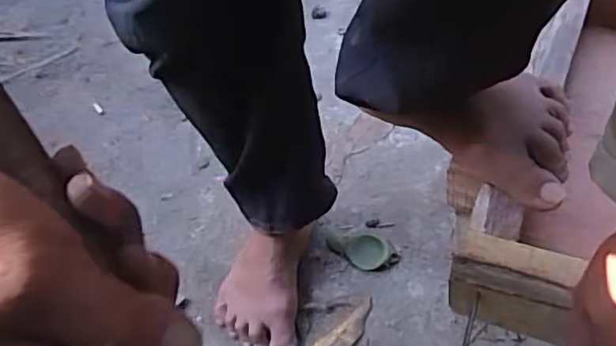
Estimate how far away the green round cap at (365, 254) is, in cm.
87.4
